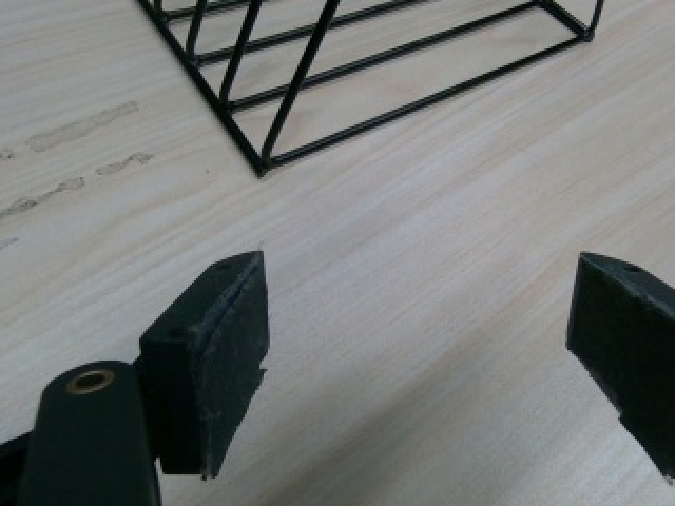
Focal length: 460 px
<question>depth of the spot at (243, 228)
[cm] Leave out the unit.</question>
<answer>15.9</answer>
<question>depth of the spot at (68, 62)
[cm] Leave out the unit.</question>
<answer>19.4</answer>
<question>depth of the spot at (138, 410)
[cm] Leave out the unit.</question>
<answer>6.1</answer>
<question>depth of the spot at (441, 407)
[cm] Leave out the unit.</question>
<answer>13.3</answer>
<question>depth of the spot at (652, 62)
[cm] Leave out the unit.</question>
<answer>22.8</answer>
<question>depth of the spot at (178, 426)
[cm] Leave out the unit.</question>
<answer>7.0</answer>
